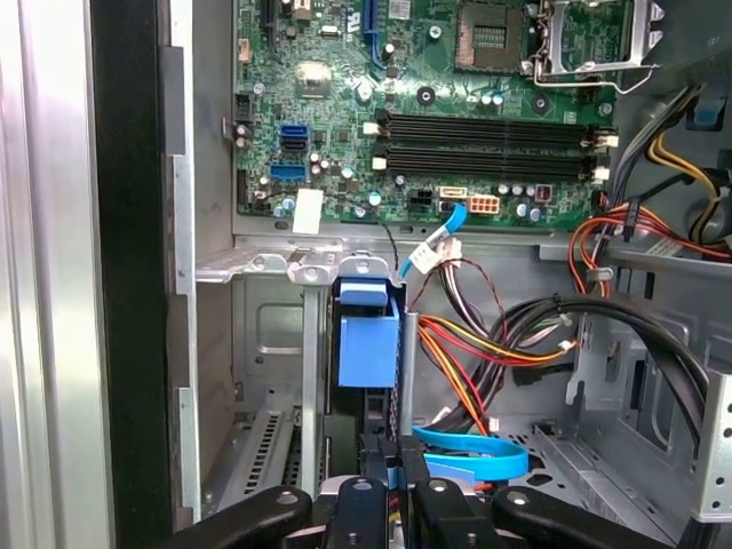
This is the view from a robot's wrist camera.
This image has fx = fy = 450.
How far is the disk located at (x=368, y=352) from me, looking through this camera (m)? 0.165
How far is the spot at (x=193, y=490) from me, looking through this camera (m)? 0.158
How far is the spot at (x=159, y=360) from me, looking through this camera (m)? 0.146
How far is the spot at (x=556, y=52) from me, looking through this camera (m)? 0.281
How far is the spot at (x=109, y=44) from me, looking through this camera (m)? 0.130
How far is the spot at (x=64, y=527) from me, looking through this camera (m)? 0.338
